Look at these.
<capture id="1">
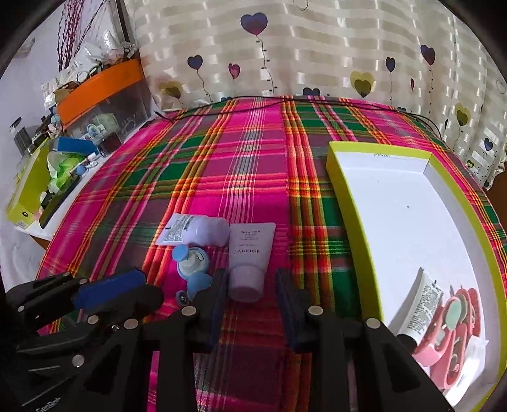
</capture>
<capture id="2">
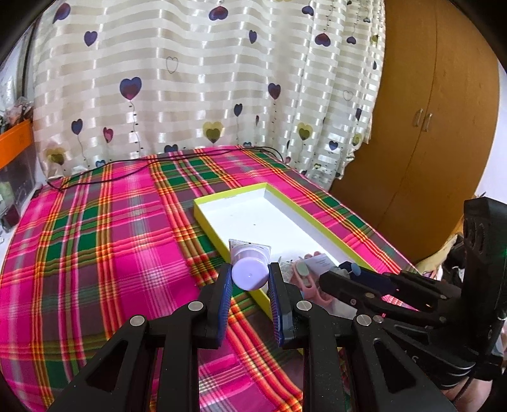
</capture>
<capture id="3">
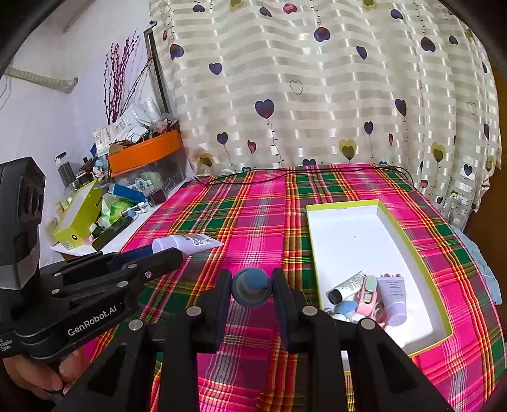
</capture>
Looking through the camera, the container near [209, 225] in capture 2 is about 26cm away.
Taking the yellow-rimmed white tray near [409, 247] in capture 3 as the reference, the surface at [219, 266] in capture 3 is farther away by 10cm.
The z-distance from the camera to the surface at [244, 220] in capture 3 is 41cm.
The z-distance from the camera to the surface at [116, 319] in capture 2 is 16cm.
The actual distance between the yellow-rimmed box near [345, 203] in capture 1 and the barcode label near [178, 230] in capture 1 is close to 14cm.
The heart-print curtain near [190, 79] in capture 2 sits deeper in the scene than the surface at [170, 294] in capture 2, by 24cm.
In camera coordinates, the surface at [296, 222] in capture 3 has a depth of 37cm.
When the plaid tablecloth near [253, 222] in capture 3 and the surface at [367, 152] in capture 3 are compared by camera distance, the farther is the surface at [367, 152] in capture 3.
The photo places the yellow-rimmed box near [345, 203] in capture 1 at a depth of 14cm.
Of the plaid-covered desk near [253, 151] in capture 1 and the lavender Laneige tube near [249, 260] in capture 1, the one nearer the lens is the lavender Laneige tube.
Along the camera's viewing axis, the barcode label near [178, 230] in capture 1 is 16cm out.
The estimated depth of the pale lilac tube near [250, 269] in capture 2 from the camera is 11cm.
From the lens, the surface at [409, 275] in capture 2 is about 14cm away.
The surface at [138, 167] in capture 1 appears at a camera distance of 27cm.
